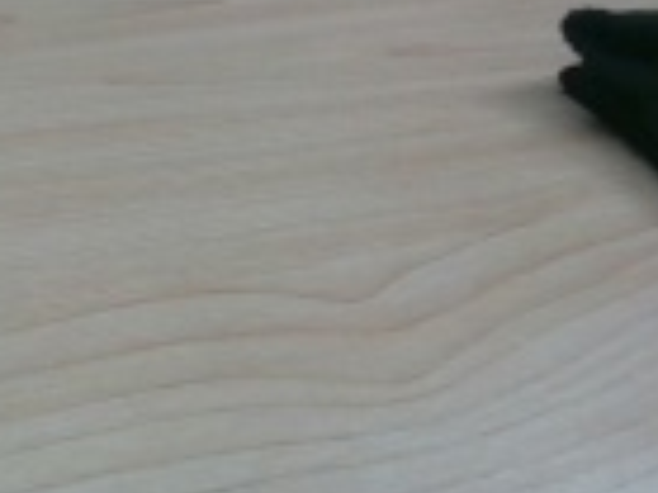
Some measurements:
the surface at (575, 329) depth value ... 22 centimeters
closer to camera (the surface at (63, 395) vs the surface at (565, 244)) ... the surface at (63, 395)
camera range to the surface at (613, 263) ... 24 centimeters
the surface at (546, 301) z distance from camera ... 23 centimeters
